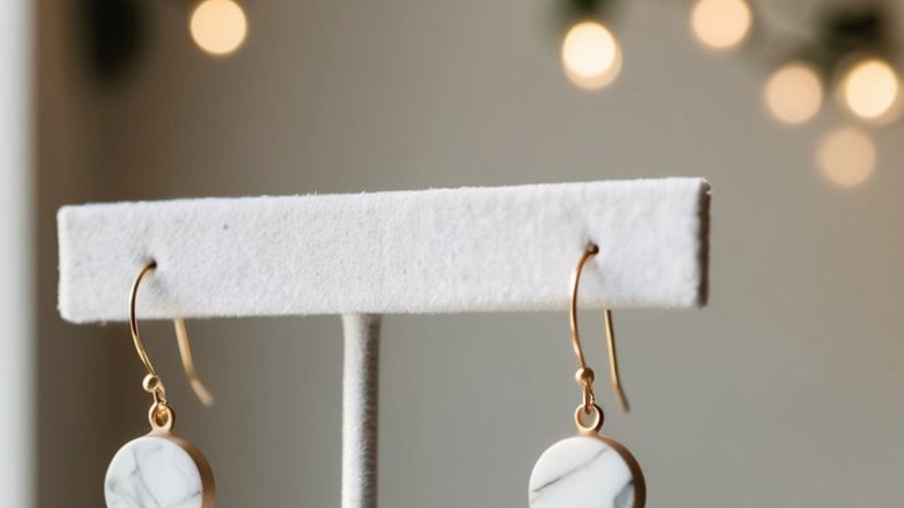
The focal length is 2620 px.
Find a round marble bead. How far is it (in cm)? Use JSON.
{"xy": [586, 493], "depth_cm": 27.8}
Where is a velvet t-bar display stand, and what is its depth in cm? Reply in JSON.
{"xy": [371, 276], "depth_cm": 28.6}
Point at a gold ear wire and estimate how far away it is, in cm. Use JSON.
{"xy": [576, 338], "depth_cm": 27.9}
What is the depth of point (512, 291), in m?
0.279
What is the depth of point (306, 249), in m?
0.288
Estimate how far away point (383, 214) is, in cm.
28.4
